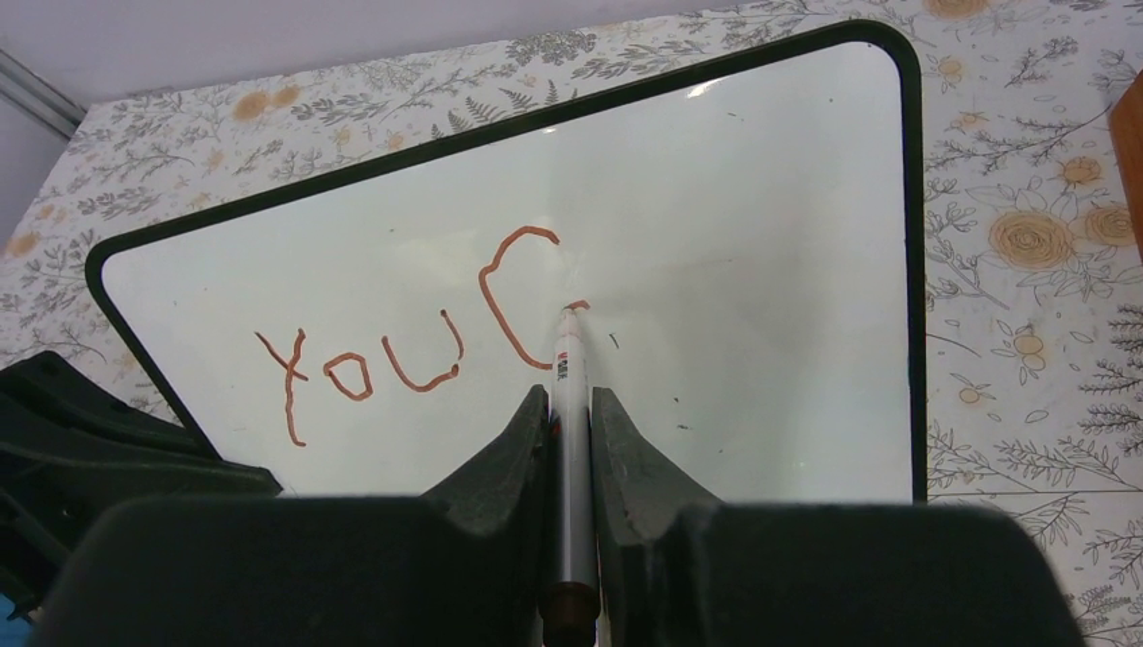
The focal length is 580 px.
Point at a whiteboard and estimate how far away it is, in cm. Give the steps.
Position in the image: (708, 198)
Endpoints: (97, 294), (906, 266)
Apparent size = sqrt((906 - 97)^2 + (294 - 266)^2) = 809 px
Real size: about 29.6 cm
Distance = focal length * real size / apparent size = 580 * 29.6 / 809 = 21.2 cm
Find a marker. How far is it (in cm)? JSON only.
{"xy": [569, 593], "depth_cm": 8.3}
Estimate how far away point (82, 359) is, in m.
0.47
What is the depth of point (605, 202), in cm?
19.7
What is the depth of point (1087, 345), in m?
0.29
